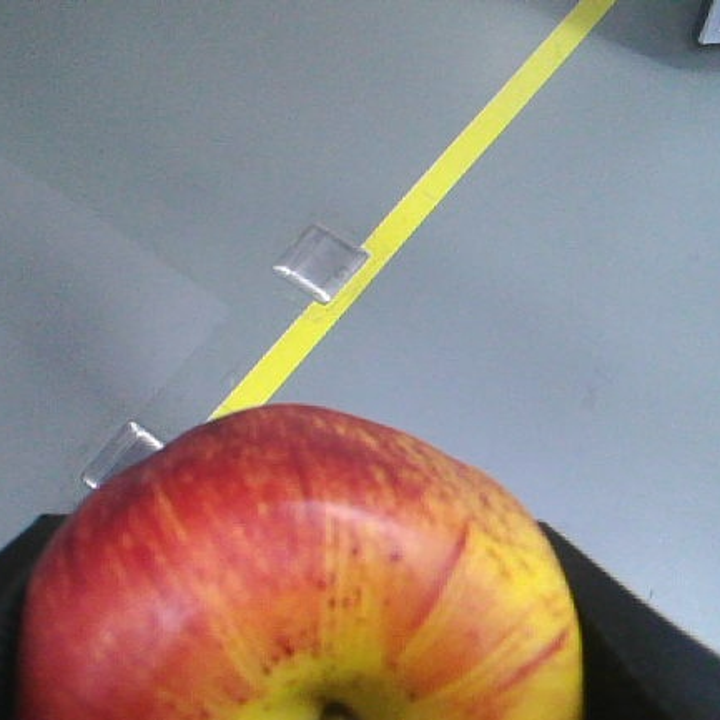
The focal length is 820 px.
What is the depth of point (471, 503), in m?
0.099
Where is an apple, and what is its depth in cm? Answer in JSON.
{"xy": [301, 606], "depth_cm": 8.8}
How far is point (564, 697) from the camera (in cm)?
9.2
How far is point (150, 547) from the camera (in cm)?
9.1
